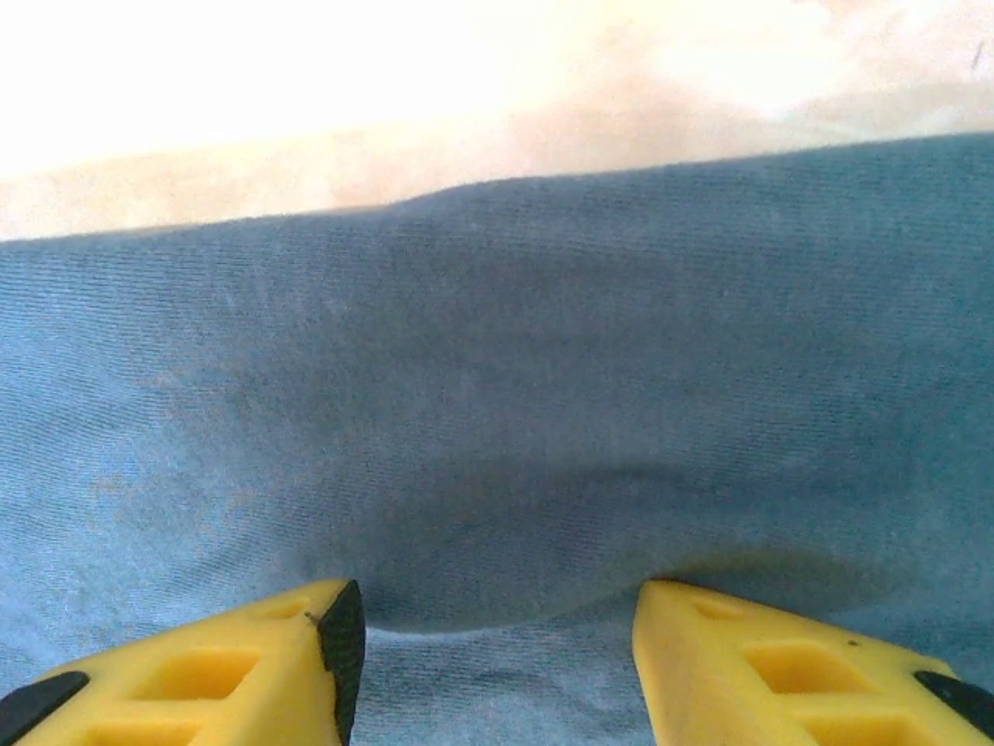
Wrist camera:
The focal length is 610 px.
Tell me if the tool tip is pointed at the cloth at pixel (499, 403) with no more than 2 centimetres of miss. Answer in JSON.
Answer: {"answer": false}
